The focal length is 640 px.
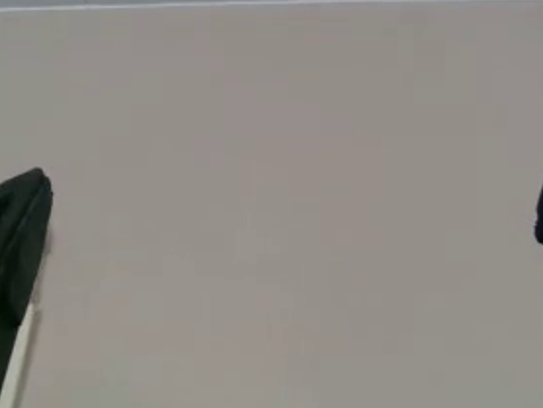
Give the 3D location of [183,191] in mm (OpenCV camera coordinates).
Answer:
(-65, -9, 465)

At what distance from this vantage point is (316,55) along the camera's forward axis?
612 mm

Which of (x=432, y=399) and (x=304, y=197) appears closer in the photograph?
(x=432, y=399)

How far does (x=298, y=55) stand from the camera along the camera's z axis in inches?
24.10

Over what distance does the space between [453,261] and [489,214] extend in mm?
55

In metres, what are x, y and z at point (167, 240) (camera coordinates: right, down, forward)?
(-0.070, 0.025, 0.429)

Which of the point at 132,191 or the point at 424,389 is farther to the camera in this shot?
the point at 132,191

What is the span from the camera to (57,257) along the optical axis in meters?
0.417

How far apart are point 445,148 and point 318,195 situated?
0.378 ft

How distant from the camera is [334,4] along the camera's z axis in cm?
70.2

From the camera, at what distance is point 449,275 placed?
40.6cm

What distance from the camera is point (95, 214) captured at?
448 mm

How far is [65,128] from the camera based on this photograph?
52.4 centimetres

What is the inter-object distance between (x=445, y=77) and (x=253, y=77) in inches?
6.84

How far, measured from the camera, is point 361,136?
1.681 ft

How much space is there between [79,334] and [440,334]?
21.0 cm

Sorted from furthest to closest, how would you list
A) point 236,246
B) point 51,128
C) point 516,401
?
point 51,128, point 236,246, point 516,401

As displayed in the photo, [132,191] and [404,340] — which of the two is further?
[132,191]

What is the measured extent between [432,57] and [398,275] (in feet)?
0.936

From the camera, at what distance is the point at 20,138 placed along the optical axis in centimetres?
51.6

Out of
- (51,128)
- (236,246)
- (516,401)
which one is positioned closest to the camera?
(516,401)

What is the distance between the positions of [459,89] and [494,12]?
0.567ft

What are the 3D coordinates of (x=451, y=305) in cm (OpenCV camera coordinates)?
(10.8, 6.1, 38.9)
